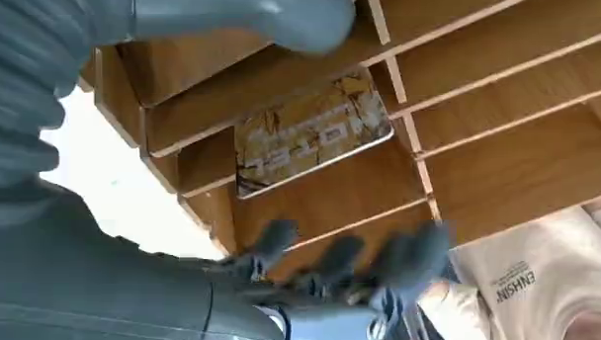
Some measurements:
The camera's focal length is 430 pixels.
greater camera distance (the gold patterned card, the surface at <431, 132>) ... the surface at <431, 132>
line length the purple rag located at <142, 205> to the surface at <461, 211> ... purple rag not found
